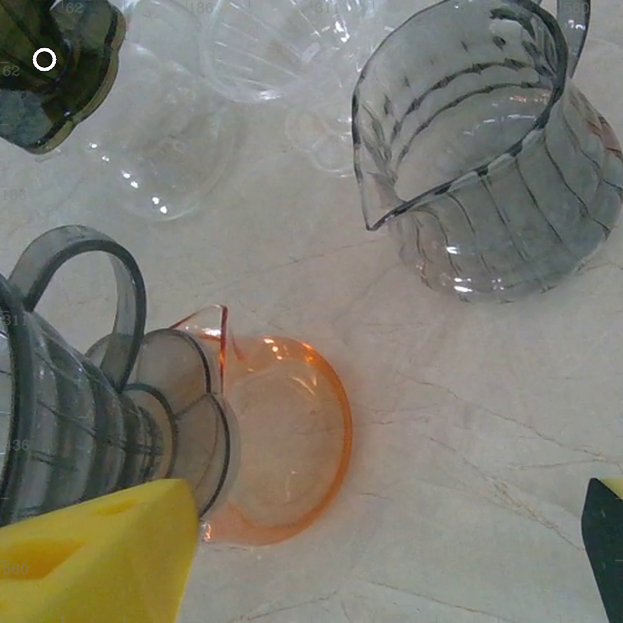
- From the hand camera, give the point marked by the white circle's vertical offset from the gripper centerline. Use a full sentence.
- In the tool frame, the point marked by the white circle's up/down displacement from the approach line is 0.075 m up.
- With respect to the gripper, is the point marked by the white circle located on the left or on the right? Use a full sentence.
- Aligning the TCP with the point marked by the white circle requires a shift to the left.
